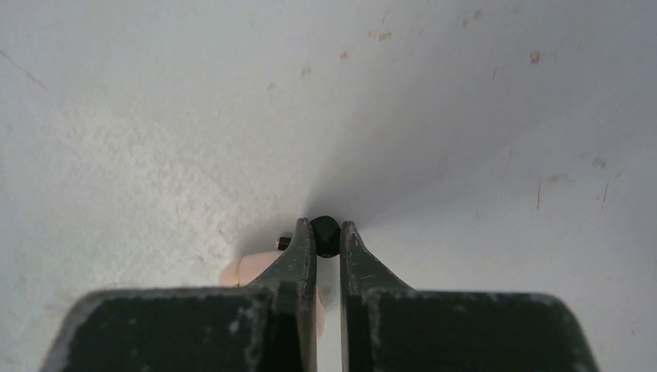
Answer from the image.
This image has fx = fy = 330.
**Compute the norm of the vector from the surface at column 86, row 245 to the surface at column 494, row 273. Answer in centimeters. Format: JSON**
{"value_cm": 19.9}

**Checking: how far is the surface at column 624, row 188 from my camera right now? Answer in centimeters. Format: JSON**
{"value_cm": 14.3}

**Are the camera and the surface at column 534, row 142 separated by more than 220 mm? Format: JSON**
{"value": false}

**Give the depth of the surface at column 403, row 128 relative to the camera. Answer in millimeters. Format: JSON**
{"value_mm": 135}

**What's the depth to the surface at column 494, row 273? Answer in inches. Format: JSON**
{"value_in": 6.4}

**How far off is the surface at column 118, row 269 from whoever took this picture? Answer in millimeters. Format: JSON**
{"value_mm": 166}

